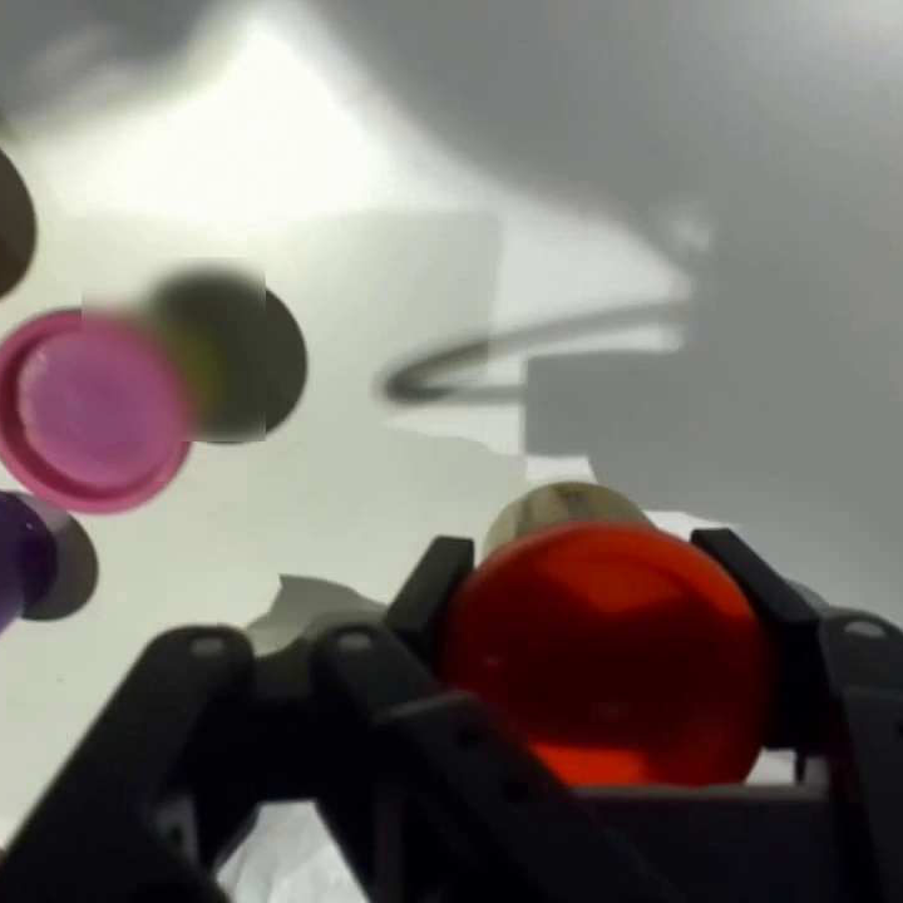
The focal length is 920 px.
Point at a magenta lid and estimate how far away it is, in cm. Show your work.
Position in the image: (87, 405)
Edges: (27, 322), (145, 499)
Apparent span = √((145 − 27)² + (499 − 322)²) = 213 px
True span ≈ 4.9 cm
Distance from the camera = focal length × true span / apparent span = 920 × 4.9 / 213 = 21.2 cm
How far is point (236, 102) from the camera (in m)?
0.238
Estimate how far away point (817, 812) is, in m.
0.094
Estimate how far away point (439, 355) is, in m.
0.256
